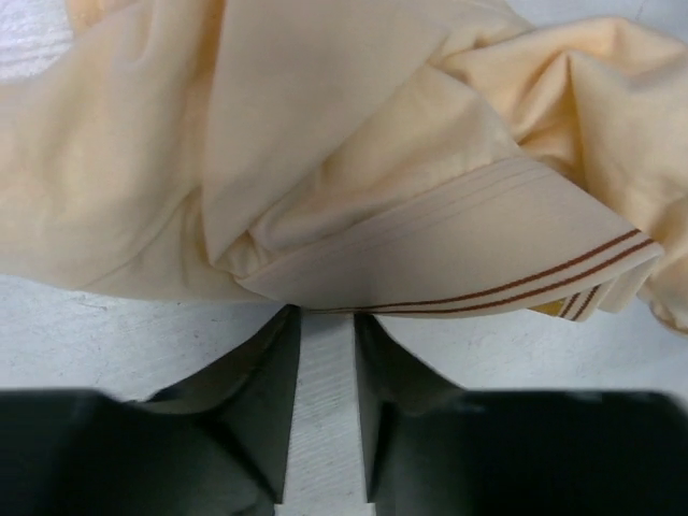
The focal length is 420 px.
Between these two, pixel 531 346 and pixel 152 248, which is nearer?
pixel 152 248

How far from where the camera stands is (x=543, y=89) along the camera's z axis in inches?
4.49

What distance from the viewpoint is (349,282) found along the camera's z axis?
0.371 ft

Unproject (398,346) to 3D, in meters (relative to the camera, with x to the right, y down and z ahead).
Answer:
(0.014, 0.020, 0.103)

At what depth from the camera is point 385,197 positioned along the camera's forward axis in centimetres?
10.0

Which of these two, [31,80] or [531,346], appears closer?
[31,80]

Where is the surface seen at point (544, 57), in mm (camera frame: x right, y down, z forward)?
(55, -56, 114)

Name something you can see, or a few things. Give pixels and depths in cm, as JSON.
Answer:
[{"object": "underwear", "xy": [376, 161], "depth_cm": 10.0}]

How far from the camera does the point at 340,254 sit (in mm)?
108

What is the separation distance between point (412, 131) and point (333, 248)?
0.112 feet

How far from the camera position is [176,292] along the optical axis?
0.120 meters

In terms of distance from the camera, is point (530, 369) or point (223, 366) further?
point (530, 369)

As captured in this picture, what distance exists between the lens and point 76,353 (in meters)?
0.137

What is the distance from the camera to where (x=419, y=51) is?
89mm

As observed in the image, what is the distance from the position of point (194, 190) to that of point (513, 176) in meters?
0.076

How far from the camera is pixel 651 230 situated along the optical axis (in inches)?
4.60

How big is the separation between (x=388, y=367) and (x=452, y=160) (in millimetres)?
50

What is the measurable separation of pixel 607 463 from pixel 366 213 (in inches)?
3.05
